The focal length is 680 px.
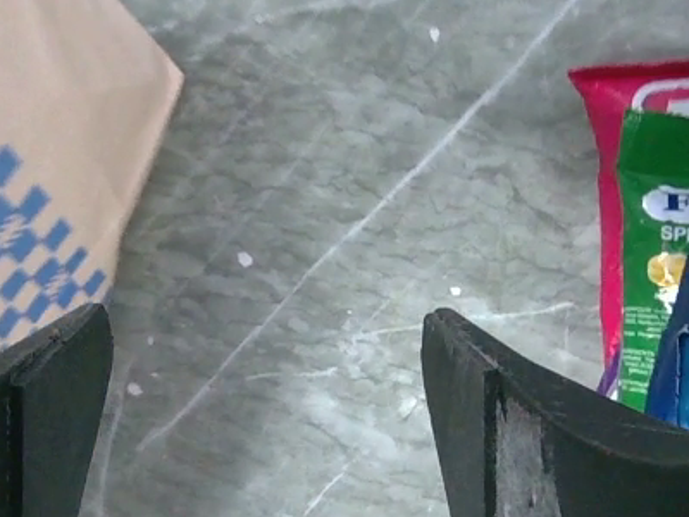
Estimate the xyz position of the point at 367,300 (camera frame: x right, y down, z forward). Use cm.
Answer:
(1.0, 1.9, 30.6)

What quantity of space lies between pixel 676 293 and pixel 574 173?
8.7 centimetres

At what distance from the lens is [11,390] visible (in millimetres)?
96

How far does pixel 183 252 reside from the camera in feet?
1.071

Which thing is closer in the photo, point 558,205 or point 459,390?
point 459,390

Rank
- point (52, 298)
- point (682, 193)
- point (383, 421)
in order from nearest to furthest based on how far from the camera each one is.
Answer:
point (682, 193) < point (52, 298) < point (383, 421)

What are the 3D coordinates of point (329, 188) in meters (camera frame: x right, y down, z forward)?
(-0.007, -0.031, 0.303)

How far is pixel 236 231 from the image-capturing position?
12.52 inches

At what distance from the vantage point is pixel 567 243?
0.923 feet

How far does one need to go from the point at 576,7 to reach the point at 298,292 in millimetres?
166

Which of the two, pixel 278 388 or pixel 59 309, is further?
pixel 278 388

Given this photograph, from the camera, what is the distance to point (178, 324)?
33.3 cm

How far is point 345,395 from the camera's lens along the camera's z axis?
31.5cm

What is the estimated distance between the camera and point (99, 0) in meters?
0.250

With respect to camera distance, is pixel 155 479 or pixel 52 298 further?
pixel 155 479

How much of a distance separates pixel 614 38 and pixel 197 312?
0.218 meters

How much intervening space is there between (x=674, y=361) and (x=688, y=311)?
14 mm

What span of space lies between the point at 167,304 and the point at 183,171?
0.066 m

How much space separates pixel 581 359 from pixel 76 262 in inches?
8.26

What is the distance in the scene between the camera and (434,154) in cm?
28.9

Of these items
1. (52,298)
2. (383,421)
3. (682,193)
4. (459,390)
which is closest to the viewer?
(459,390)

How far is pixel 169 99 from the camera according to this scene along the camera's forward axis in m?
0.312

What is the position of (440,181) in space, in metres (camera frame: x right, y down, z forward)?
(0.040, -0.033, 0.291)
